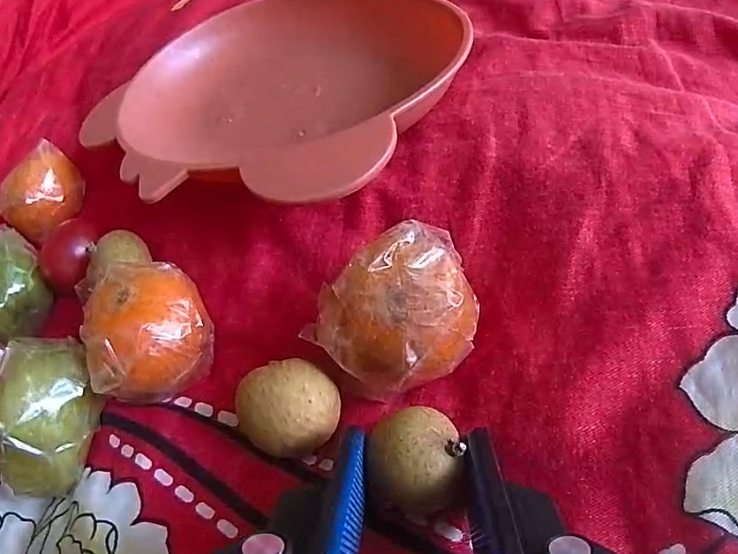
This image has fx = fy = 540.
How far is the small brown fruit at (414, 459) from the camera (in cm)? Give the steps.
Real size ≈ 2.5 cm
Opposite edges: (414, 406), (414, 519)
Size in the image = 519 − 406 = 113 px
Depth = focal length × real size / size in the image = 540 × 2.5 / 113 = 11.9 cm
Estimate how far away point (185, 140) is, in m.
0.203
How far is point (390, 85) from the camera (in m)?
0.202
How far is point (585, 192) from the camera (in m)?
0.146
